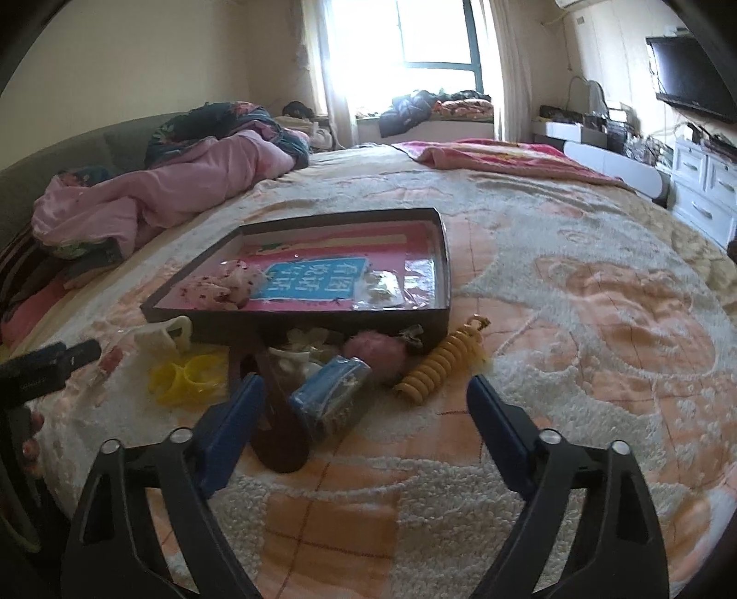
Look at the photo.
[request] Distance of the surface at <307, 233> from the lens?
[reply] 396 millimeters
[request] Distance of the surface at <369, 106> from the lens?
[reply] 2523 millimeters
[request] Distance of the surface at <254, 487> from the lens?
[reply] 116 millimeters
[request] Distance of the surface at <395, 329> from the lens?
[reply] 175 millimeters
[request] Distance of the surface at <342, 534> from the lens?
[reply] 98 millimeters
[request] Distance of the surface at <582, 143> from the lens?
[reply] 1415 millimeters
